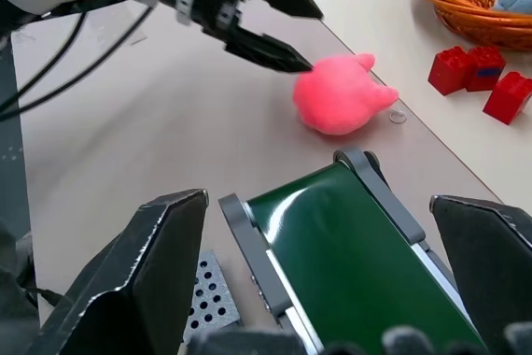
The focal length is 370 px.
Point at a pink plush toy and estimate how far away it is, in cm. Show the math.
Position in the image: (337, 97)
Endpoints: (302, 119), (369, 74)
Span in the image = √((369 - 302)² + (119 - 74)²) = 81 px
True span ≈ 7.9 cm
Distance = focal length · true span / span in the image = 370 · 7.9 / 81 = 36.1 cm
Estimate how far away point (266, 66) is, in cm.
31.9
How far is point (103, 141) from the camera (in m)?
0.378
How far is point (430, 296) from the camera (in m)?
0.213
